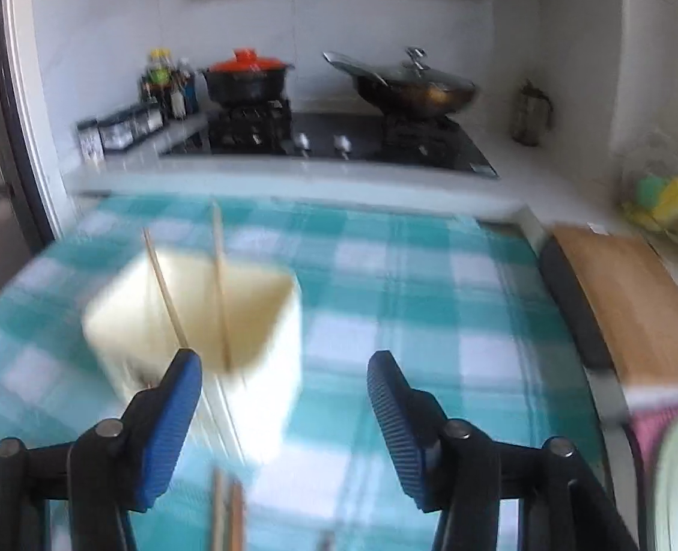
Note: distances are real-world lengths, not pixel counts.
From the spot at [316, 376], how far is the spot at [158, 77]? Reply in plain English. From the spot at [316, 376] to the spot at [158, 77] it is 105.3 cm.
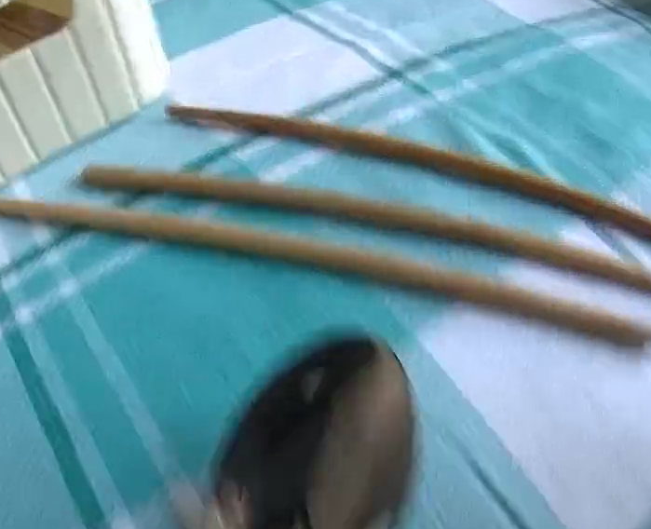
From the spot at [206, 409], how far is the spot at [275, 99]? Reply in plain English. From the spot at [206, 409] to the spot at [275, 99] it is 12.9 cm.
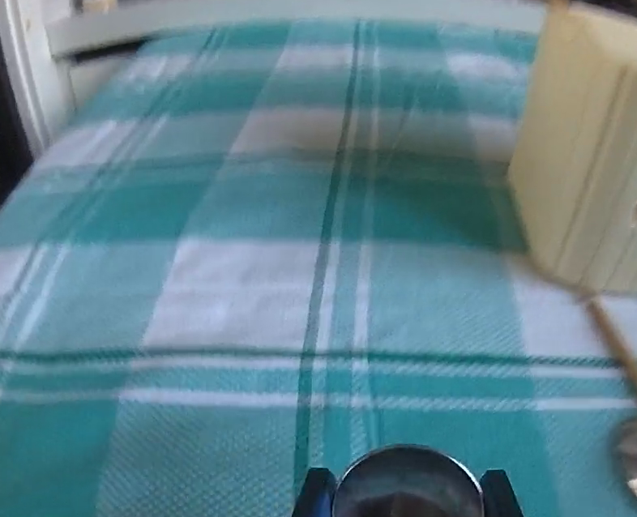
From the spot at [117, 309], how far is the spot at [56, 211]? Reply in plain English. From the spot at [117, 309] to the spot at [56, 211] it is 12.5 cm.
